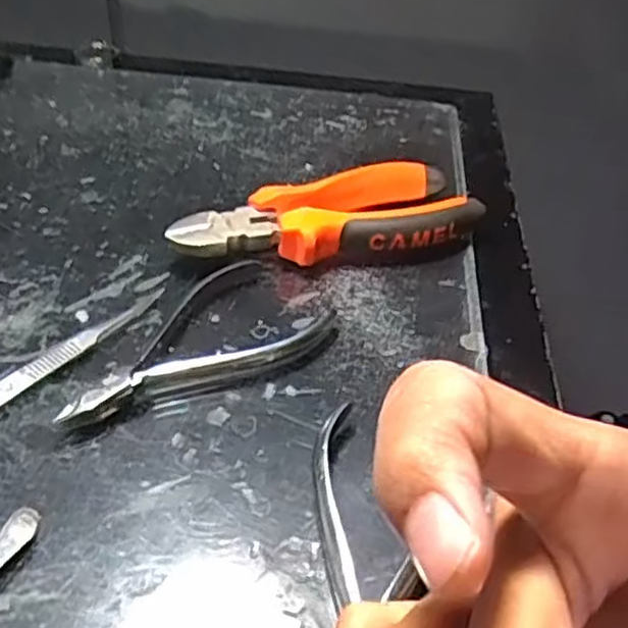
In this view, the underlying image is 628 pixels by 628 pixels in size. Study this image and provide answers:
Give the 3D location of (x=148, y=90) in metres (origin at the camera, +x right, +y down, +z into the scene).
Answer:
(-0.112, -0.152, 0.501)

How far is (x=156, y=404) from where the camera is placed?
0.951ft

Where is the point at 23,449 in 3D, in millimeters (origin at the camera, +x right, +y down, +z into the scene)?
(-106, 49, 272)

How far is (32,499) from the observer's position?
255 mm

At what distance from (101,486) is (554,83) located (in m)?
0.75

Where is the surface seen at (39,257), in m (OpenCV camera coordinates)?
(-0.132, -0.027, 0.356)

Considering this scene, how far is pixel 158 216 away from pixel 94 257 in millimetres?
45

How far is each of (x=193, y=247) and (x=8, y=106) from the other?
217mm

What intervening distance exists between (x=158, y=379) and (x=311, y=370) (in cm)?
6.3

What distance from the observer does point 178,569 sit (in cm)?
24.0

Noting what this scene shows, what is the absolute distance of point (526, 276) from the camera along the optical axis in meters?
0.37

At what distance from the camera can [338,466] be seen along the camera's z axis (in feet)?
0.89

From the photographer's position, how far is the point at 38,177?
0.41 meters

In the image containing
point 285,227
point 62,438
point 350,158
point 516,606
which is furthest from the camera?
point 350,158

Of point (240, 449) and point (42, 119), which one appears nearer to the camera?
point (240, 449)

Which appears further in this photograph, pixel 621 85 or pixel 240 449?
pixel 621 85

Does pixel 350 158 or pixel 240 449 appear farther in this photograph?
pixel 350 158

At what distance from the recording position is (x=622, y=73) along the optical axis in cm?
84.4

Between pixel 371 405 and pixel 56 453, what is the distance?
0.12 metres

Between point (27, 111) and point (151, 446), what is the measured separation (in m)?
0.29

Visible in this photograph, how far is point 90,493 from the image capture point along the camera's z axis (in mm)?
259

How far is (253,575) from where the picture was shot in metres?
0.24

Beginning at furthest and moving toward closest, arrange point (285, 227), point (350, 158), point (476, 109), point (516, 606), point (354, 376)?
1. point (476, 109)
2. point (350, 158)
3. point (285, 227)
4. point (354, 376)
5. point (516, 606)
